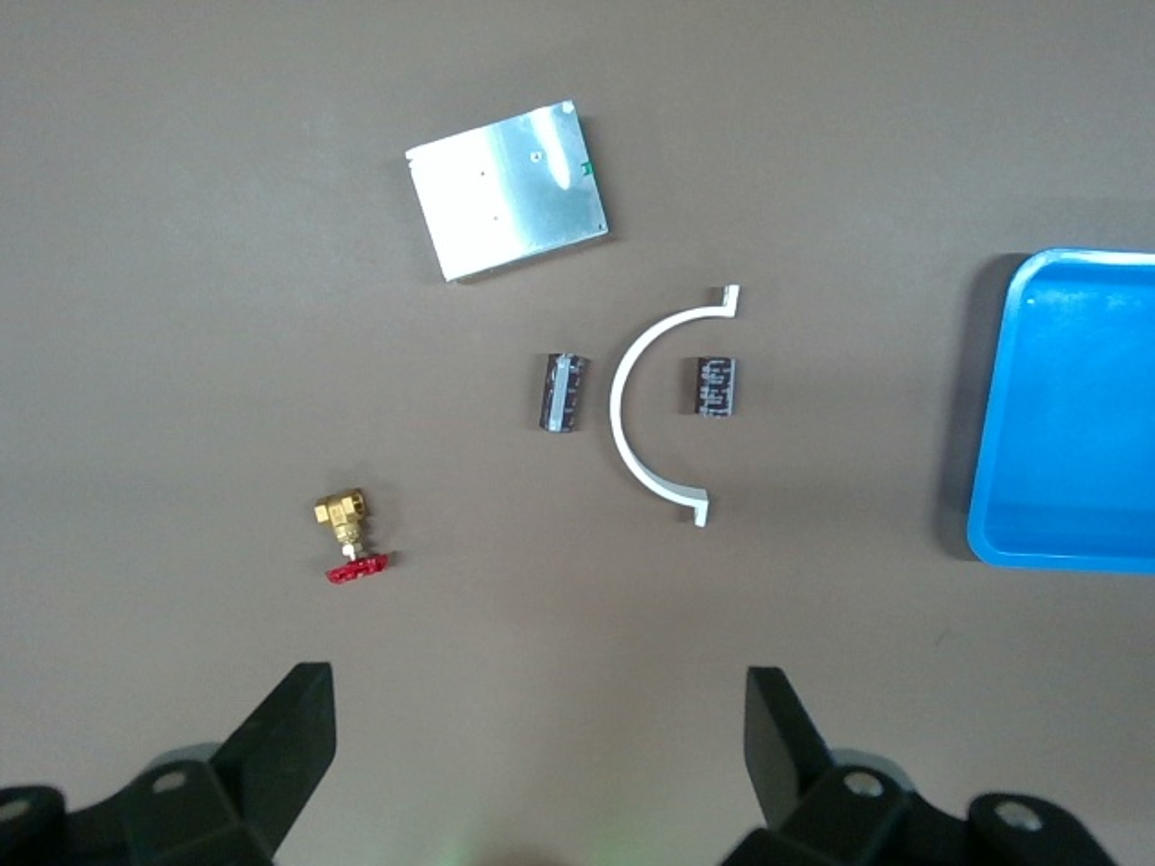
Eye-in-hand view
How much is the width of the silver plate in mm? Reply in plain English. The silver plate has a width of 130 mm.
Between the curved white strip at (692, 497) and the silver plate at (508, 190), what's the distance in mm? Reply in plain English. The curved white strip at (692, 497) and the silver plate at (508, 190) sit about 284 mm from each other.
